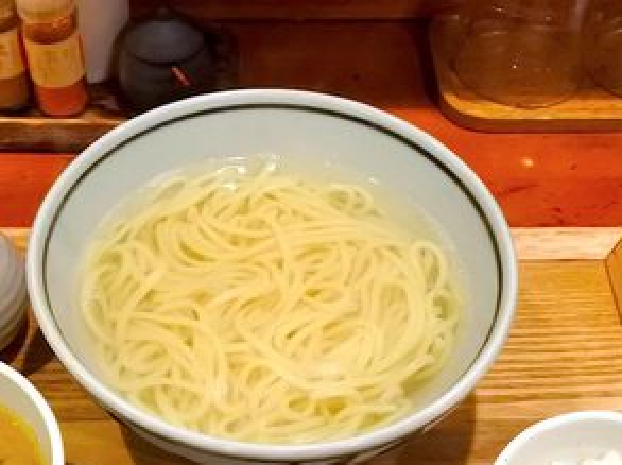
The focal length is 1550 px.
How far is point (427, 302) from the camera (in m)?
0.62
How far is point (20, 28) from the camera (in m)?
0.76
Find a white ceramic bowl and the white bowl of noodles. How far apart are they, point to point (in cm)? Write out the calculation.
White ceramic bowl: at (304, 145), depth ≈ 65.6 cm
White bowl of noodles: at (274, 277), depth ≈ 63.8 cm
Difference in the image plane ≈ 5.8 cm
Depth difference = 65.6 − 63.8 = 1.8 cm
Straight-line distance = √(difference in the image plane² + depth difference²) = √(5.8² + 1.8²) = 6.1 cm
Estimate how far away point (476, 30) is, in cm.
84.5
